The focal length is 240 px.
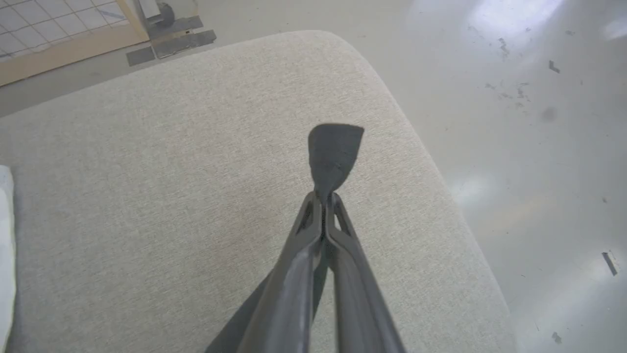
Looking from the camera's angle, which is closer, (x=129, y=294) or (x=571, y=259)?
(x=129, y=294)

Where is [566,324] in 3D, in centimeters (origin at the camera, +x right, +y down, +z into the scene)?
(44.4, 26.1, 39.2)

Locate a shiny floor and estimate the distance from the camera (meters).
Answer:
(539, 98), 0.562 meters

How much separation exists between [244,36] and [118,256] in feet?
2.33

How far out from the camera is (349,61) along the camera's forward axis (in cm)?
29.6

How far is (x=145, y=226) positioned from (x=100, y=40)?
0.71 meters

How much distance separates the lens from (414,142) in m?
0.26

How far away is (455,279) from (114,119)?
0.35 m

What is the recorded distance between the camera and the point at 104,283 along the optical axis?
180 millimetres

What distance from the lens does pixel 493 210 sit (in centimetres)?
45.7

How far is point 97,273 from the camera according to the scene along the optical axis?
182 millimetres

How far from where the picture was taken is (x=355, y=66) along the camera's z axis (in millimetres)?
294

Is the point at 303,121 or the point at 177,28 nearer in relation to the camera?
the point at 303,121

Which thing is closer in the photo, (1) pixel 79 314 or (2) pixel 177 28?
(1) pixel 79 314

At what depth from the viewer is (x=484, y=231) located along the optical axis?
0.44 metres

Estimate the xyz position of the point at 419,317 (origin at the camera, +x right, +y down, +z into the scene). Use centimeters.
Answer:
(8.7, 11.7, 19.5)

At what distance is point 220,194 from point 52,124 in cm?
18.9

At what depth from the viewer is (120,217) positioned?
0.649ft
